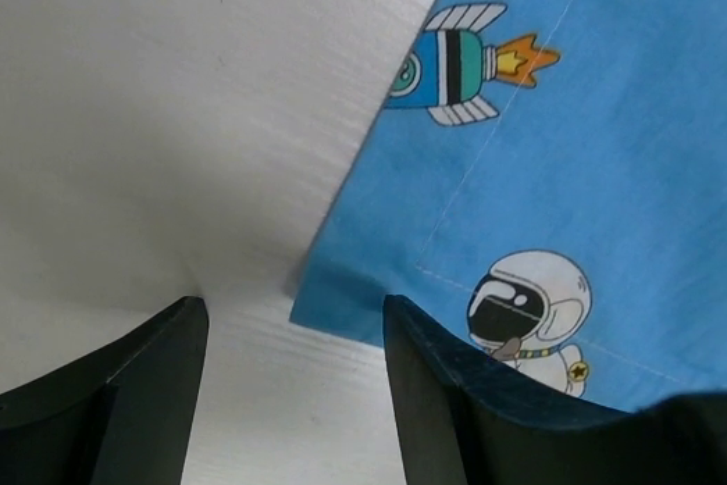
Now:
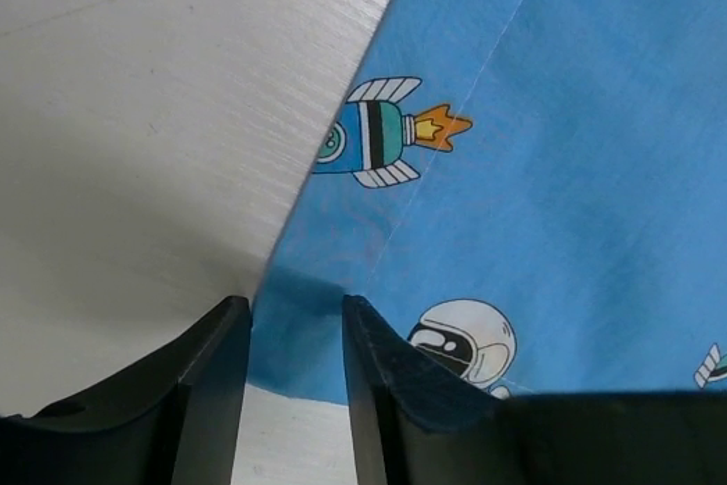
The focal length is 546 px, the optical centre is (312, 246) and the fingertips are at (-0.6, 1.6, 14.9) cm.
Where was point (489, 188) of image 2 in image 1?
[574, 129]
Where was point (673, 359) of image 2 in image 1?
out of view
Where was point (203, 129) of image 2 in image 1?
[272, 64]
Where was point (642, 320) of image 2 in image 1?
out of view
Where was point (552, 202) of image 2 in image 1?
[642, 147]
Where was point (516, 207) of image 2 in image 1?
[601, 152]
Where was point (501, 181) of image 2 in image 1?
[587, 122]
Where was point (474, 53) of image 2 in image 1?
out of view
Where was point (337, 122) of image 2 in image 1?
[412, 53]
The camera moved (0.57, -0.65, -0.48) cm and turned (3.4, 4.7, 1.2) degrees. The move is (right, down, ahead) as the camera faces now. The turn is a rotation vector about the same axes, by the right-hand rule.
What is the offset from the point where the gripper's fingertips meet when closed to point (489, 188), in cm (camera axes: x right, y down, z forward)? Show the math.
In image 1: (574, 129)
Lens distortion: small
Corrected for the turn = (574, 129) rotated by (-3.4, -4.7, -1.2) degrees = (516, 161)
Parallax in x = 516 - 489 = 27 px
Pixels from centre = 516 - 312 = 204 px
Depth = (focal length · move right - pixels from centre · move ahead) / parallax = (546 · 0.57 - 204 · (-0.48)) / 27 = (311.22 - (-97.92)) / 27 = 409.14 / 27 = 15.2 cm
Right of the camera = (x - centre x) · depth / focal length = (489 - 312) · 15.2 / 546 = 4.9 cm
Down from the camera = (y - centre y) · depth / focal length = (188 - 246) · 15.2 / 546 = -1.6 cm
Offset = (right, down, depth) - fingertips = (4.9, -1.6, 15.2) - (-0.6, 1.6, 14.9) = (5.5, -3.2, 0.3) cm
Would closing now pinch that exact spot? no
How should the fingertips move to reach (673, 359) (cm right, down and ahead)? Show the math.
In image 1: out of view, so can't triangulate
Depth by eye ≈ 17.6 cm
Right of the camera ≈ 11.8 cm
Down from the camera ≈ 3.7 cm
Offset = (right, down, depth) - fingertips = (11.8, 3.7, 17.6) - (-0.6, 1.6, 14.9) = (12.4, 2.1, 2.7) cm
Would closing now pinch that exact spot? no
